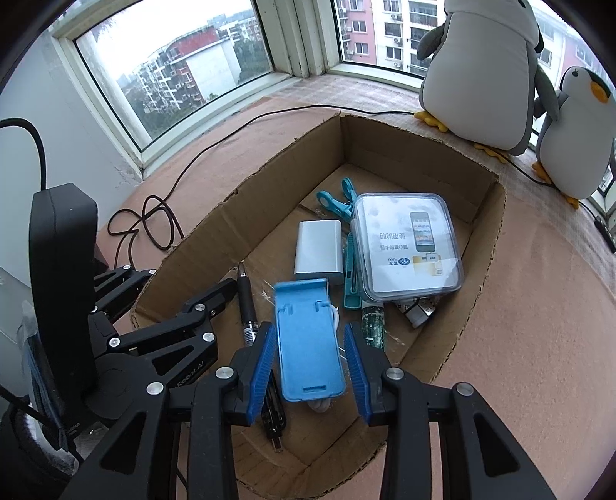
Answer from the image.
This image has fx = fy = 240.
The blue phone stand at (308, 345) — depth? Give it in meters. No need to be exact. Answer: 0.14 meters
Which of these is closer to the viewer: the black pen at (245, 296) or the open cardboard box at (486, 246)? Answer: the open cardboard box
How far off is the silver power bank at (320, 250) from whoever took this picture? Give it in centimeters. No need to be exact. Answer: 17 centimeters
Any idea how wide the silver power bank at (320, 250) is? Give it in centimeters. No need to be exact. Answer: 3 centimeters
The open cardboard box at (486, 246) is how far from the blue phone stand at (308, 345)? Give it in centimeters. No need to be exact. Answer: 13 centimeters
